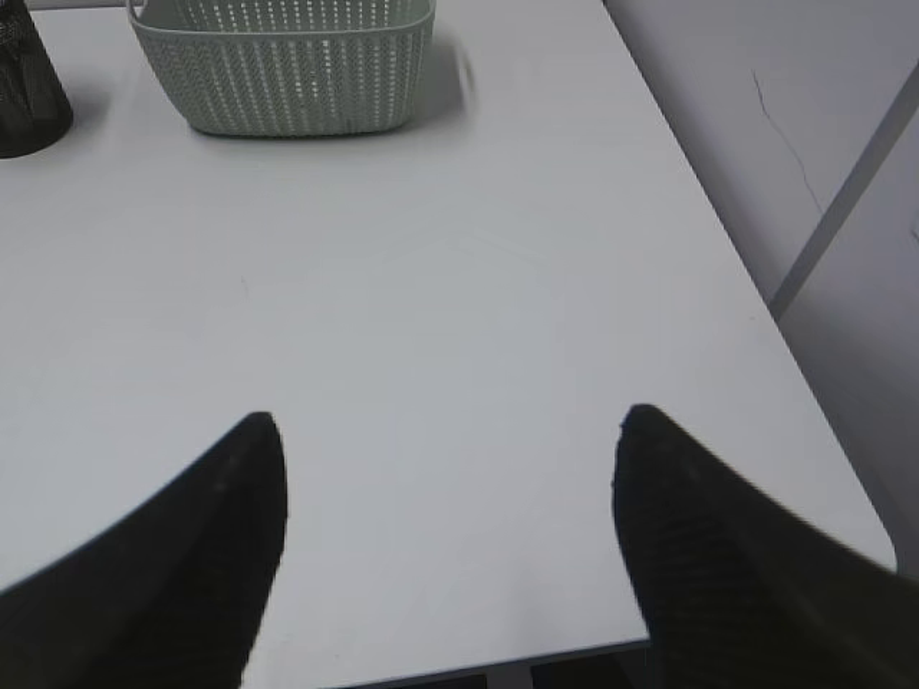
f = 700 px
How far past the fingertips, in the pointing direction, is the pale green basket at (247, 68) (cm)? About 38.2 centimetres
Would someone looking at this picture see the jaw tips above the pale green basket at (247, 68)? No
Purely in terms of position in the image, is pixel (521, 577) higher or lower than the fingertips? Lower
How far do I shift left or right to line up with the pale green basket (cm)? 12.5 centimetres to the left
